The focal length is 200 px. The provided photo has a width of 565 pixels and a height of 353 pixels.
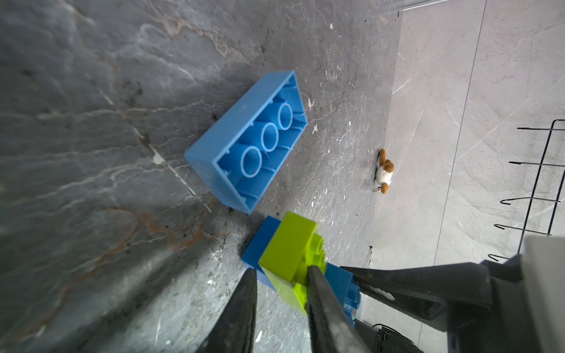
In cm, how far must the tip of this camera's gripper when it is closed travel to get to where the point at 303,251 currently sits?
1.7

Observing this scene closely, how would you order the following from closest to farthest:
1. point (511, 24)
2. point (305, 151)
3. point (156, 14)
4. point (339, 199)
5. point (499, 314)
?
point (156, 14) → point (499, 314) → point (305, 151) → point (339, 199) → point (511, 24)

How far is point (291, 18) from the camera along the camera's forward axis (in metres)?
0.131

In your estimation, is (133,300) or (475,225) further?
(475,225)

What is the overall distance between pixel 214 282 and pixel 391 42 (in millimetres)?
560

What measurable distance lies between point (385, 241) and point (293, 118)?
2.333ft

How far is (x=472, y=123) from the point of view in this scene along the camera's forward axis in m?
0.529

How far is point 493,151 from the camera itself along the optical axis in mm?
511

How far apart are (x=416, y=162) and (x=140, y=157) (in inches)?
27.90

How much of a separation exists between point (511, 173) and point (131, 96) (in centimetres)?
76.2

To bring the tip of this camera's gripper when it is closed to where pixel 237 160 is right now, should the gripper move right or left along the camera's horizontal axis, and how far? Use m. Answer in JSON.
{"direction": "left", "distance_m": 0.018}

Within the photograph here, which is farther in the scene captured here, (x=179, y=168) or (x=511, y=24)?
(x=511, y=24)

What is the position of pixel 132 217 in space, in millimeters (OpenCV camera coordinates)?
(-53, 17, 71)

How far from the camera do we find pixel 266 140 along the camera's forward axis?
97 mm

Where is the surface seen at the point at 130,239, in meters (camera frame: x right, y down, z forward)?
(-0.054, 0.024, 0.071)

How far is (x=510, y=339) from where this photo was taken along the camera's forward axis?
0.277ft

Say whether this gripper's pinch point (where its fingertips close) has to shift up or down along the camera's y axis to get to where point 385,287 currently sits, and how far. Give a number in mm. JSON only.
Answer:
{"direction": "down", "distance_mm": 19}

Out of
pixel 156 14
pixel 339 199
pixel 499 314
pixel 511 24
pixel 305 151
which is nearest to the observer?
pixel 156 14

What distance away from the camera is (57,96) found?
52 mm

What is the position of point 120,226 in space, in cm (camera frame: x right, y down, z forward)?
(-5.6, 1.9, 6.8)

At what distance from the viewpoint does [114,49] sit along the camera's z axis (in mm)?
60

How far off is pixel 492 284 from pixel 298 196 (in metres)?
0.122

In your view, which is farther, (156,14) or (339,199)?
(339,199)

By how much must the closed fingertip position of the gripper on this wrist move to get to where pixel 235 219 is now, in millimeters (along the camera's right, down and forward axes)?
(-27, -23, 19)

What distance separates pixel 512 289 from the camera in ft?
0.299

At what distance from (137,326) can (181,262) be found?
25 millimetres

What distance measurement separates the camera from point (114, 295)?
70mm
